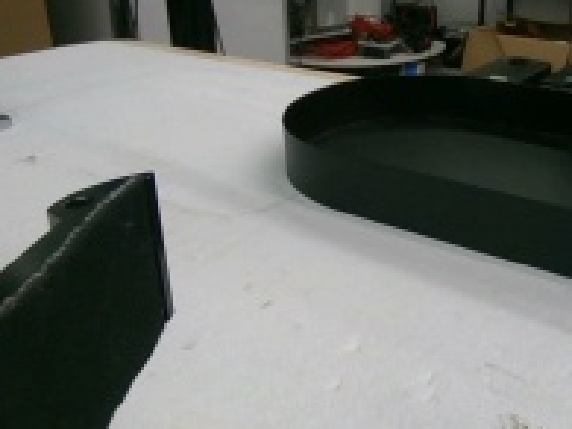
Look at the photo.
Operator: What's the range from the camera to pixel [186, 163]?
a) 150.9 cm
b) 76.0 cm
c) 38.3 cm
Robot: c) 38.3 cm
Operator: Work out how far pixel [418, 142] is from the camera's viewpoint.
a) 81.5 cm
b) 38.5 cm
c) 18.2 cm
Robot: b) 38.5 cm
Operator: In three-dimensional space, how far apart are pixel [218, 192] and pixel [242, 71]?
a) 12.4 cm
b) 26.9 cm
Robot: b) 26.9 cm
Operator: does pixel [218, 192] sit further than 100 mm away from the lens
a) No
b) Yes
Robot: b) Yes
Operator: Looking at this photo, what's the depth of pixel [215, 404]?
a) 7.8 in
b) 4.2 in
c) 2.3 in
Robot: a) 7.8 in
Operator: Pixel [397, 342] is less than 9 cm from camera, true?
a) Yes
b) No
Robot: b) No
